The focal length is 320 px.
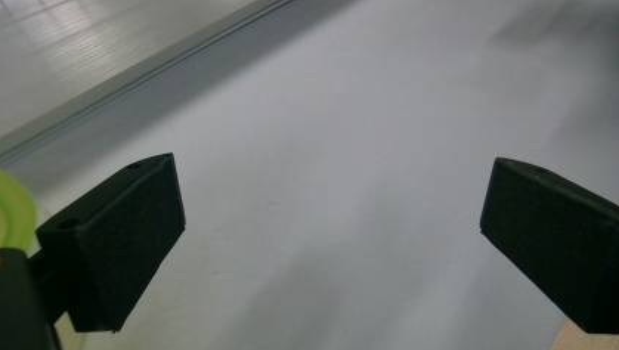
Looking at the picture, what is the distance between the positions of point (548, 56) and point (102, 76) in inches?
12.26

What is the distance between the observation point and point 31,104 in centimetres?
19.3

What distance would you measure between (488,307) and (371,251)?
5.4 cm

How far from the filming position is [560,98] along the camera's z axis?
209 mm

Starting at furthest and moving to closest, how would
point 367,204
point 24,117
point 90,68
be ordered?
point 90,68 → point 24,117 → point 367,204

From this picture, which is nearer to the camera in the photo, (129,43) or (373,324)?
(373,324)

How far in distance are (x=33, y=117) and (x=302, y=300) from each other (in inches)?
7.37

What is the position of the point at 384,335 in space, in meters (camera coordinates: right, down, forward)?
(0.031, 0.066, 0.131)

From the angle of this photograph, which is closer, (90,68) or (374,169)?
(374,169)

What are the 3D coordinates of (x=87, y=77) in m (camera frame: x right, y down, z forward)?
(-0.143, -0.063, 0.205)

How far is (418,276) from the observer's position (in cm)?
14.5

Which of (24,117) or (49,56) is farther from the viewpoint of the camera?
(49,56)

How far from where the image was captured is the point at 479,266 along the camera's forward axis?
0.482 feet

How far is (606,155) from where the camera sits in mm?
183

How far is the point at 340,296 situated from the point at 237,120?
122 mm

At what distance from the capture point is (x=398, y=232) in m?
0.157

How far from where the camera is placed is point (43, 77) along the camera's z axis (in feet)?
0.679

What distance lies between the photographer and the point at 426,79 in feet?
0.725

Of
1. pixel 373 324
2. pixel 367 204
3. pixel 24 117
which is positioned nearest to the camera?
pixel 373 324

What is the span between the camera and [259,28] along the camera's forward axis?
0.258 metres

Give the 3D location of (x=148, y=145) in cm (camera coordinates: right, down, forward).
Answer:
(-9.6, -1.8, 19.2)

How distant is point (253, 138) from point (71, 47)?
0.154 m

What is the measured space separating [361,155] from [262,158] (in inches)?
2.23
